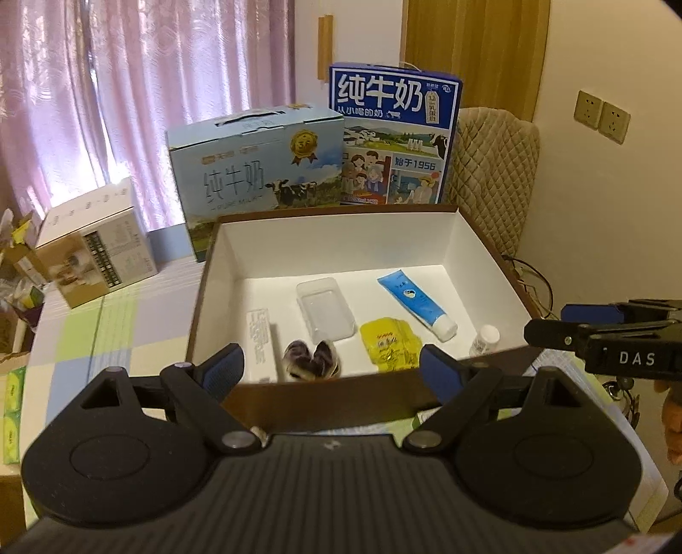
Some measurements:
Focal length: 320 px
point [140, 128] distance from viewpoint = 42 in
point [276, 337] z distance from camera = 15 in
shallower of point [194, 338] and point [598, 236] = point [194, 338]
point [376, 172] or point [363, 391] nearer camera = point [363, 391]
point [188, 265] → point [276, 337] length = 8 in
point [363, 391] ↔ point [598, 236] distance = 33 in
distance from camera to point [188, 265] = 19 in
